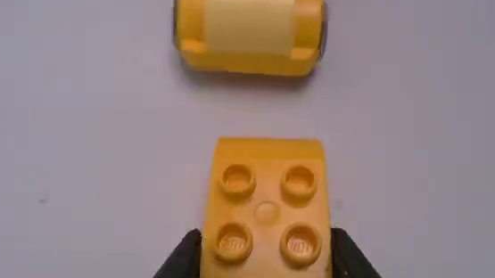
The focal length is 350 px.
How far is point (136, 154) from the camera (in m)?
0.124
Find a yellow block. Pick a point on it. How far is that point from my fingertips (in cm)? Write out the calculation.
Where the fingertips would meet: pixel (266, 250), depth ≈ 9.5 cm
Yellow block: pixel (266, 276), depth ≈ 7.9 cm
Ahead = object depth − fingertip depth = 7.9 − 9.5 = -1.6 cm
Right of the fingertips ≈ 0.0 cm
Down from the fingertips ≈ 0.0 cm
Total distance = √(ahead² + right² + down²) = √((-1.6)² + 0.0² + 0.0²) = 1.6 cm
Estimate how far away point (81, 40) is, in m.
0.158
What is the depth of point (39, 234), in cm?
10.6
